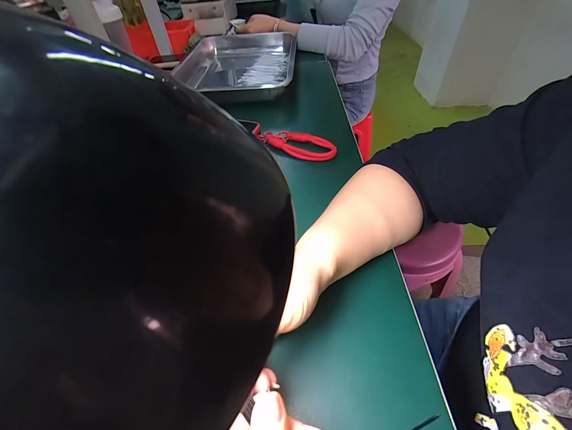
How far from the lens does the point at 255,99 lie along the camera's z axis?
0.524m

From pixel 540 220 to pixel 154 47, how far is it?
2.998 feet

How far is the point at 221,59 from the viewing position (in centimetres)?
77.2

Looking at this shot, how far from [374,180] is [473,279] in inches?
42.68

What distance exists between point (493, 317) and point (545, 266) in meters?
0.047

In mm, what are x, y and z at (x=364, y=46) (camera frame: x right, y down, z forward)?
(207, -442, 706)

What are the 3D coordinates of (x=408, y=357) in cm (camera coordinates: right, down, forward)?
(10.0, 11.7, 22.0)

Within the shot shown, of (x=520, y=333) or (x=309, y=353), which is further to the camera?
(x=309, y=353)

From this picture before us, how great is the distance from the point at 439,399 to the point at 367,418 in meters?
0.055

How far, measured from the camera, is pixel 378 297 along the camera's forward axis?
9.84 inches

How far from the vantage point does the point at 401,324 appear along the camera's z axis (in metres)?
0.236

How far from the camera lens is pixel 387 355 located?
0.730 feet

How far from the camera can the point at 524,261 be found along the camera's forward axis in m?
0.186

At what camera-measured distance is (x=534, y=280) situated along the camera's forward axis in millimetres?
179

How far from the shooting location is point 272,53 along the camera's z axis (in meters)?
0.732

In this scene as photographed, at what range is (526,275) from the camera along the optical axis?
0.602ft

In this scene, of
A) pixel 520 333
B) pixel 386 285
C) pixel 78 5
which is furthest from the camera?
pixel 78 5

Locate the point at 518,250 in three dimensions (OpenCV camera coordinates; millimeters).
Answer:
(163, 25, 189)

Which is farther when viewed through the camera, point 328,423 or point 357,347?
point 357,347

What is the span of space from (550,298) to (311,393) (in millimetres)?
175

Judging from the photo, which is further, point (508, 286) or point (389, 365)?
point (389, 365)

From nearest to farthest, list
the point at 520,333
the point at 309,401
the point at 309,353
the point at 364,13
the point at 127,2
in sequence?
the point at 520,333
the point at 309,401
the point at 309,353
the point at 364,13
the point at 127,2

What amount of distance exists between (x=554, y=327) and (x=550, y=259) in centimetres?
4.2
